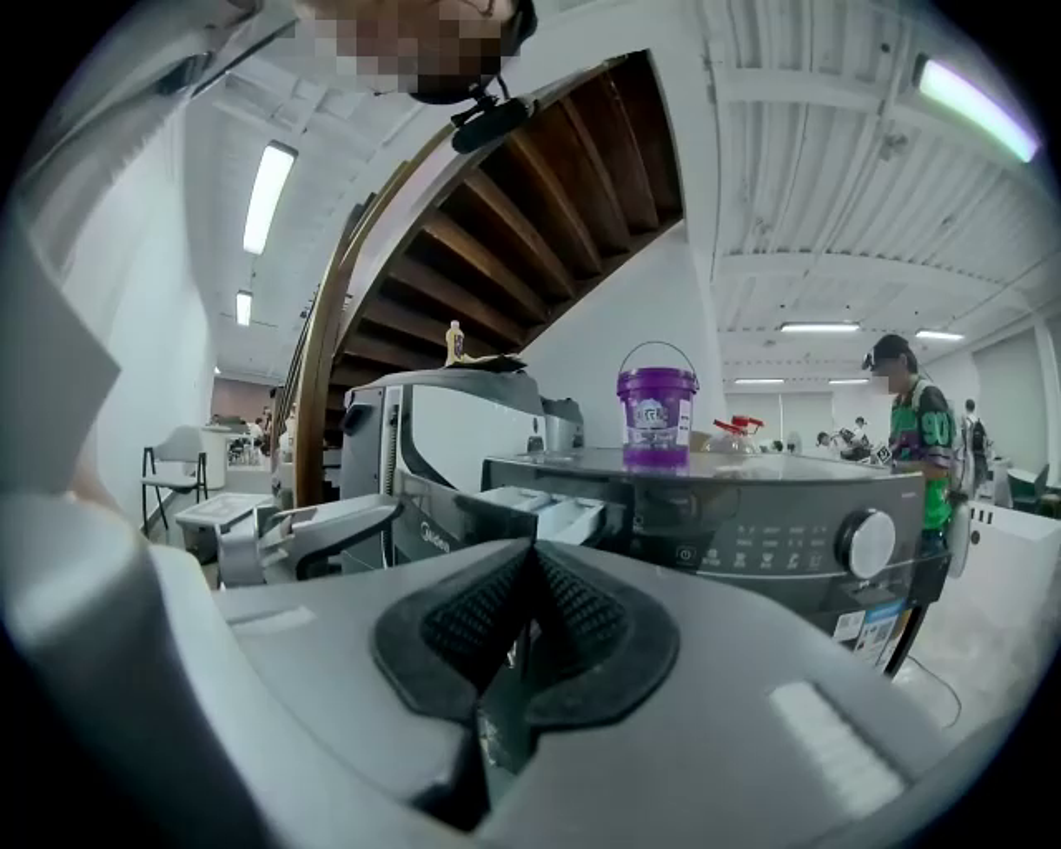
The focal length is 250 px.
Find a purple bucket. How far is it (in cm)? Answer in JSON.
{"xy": [654, 397], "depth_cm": 43.9}
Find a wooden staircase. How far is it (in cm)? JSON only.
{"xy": [542, 213], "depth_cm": 115.7}
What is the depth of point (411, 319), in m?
1.367
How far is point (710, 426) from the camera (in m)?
1.461
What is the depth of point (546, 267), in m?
1.447
